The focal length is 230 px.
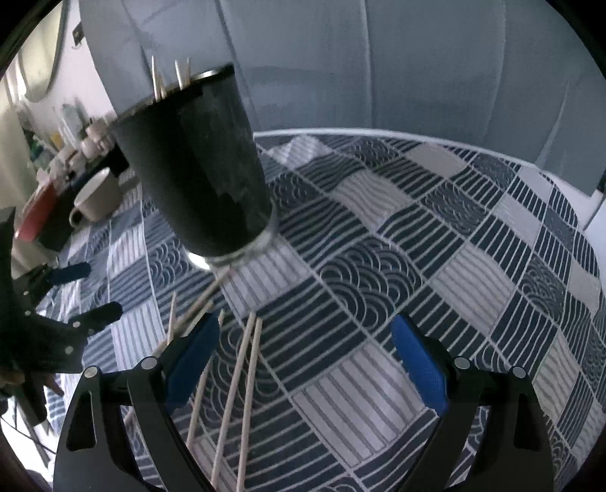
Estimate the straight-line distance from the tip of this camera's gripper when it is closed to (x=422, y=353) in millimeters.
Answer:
70

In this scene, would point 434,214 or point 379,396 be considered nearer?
point 379,396

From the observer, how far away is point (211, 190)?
158mm

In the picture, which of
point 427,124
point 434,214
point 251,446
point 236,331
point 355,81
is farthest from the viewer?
point 427,124

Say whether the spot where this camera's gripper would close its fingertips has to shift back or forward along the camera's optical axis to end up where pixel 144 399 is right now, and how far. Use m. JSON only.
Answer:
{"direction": "back", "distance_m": 0.081}

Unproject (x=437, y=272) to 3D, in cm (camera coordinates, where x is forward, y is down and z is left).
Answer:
(18.6, 1.8, -12.3)

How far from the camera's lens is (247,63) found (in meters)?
0.274

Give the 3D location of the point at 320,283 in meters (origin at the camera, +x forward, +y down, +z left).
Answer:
(0.198, 0.027, -0.016)

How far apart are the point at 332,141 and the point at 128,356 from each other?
0.400 metres

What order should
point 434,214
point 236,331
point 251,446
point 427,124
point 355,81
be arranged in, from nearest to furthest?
point 251,446
point 236,331
point 434,214
point 355,81
point 427,124

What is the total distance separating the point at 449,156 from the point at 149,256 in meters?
0.452

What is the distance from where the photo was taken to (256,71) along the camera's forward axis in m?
0.286

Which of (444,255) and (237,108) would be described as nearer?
(237,108)

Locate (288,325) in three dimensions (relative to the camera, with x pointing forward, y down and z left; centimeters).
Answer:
(17.9, 5.8, 1.1)

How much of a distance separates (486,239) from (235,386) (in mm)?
281

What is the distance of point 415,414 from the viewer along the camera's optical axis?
0.397ft

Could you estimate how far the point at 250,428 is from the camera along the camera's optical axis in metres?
0.132

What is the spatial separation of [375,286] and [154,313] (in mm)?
217

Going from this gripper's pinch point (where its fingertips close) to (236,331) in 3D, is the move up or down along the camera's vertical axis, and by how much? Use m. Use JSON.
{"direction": "down", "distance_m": 0.030}

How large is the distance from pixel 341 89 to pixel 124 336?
0.436 metres

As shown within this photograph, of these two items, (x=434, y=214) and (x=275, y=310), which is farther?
(x=434, y=214)

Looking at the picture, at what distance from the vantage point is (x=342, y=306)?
0.598 feet

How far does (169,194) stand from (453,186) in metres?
0.316

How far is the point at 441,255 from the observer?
19.5 centimetres

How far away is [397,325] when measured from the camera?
0.353 ft

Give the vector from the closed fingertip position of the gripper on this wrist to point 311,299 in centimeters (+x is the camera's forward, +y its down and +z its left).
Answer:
(6.1, 0.2, -0.7)

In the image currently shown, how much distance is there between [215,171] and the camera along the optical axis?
0.150 metres
